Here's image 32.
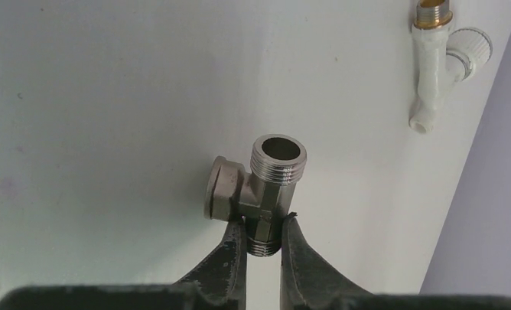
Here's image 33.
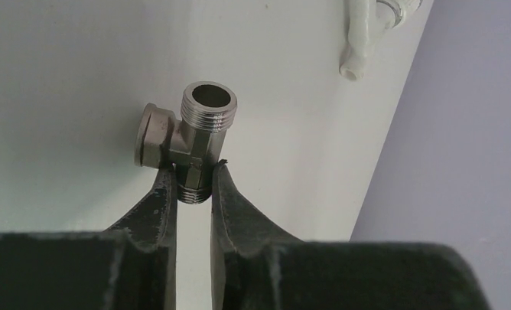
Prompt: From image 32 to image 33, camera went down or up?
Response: down

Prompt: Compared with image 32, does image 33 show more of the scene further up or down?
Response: down

